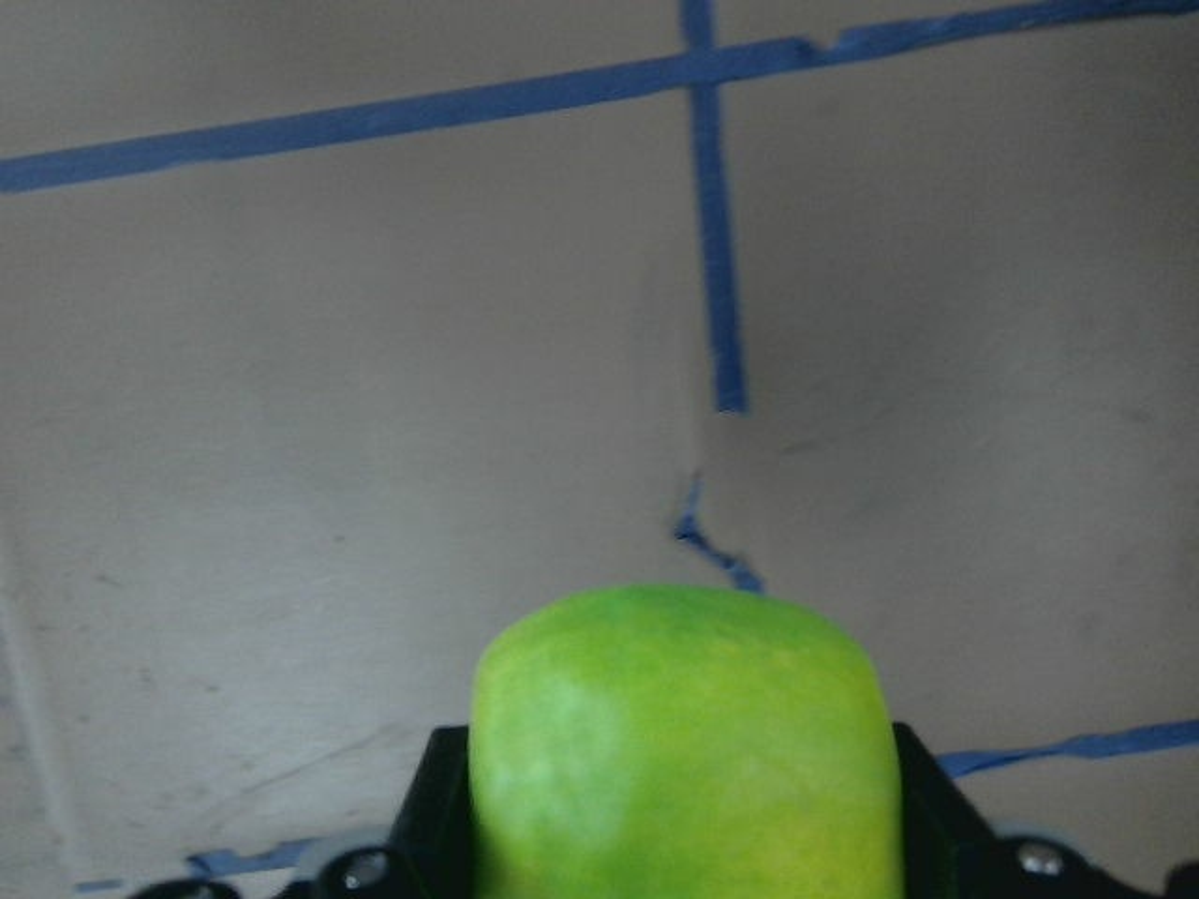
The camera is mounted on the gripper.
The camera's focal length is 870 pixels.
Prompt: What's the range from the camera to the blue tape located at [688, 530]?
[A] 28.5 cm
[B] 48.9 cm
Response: A

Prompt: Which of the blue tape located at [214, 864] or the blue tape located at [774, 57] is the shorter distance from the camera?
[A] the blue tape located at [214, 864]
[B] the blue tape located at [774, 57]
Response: B

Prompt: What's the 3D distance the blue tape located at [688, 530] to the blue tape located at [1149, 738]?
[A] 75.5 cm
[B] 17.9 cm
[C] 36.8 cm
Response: B

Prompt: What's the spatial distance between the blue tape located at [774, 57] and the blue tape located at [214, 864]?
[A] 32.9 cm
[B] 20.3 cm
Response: A

